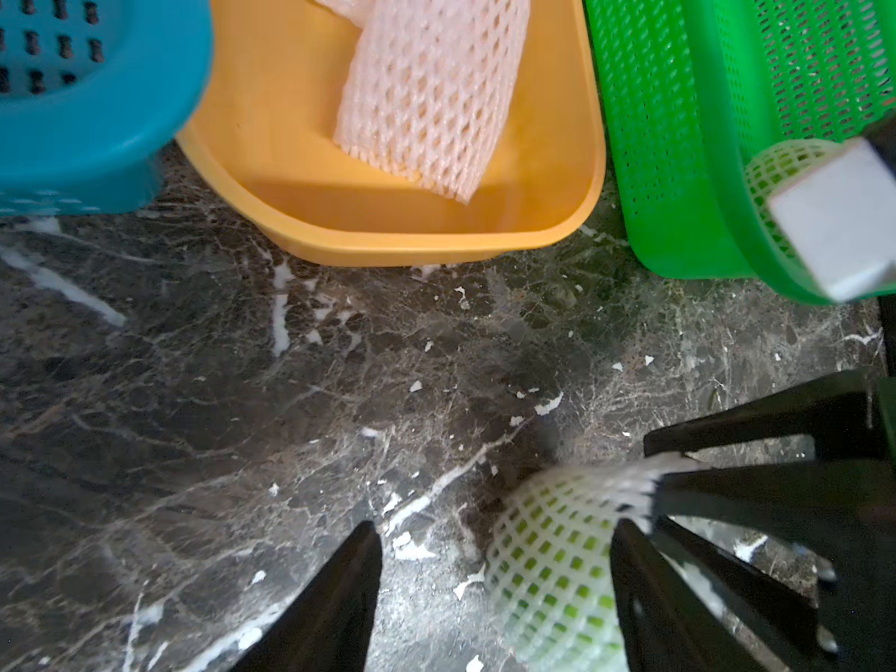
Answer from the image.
The arm's lateral step to align the jaws with the yellow tub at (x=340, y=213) is 7.3 cm to the left.
The yellow tub has a depth from the camera of 18.1 cm.
For the fingers to line up with the blue basket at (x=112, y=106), the hand should shift 6.9 cm to the left.
Only counting the approach direction, the blue basket is forward of the fingertip plane by 1.5 cm.
The TCP, moving up or down in the tool frame to center on the yellow tub, needs to go 5.1 cm up.
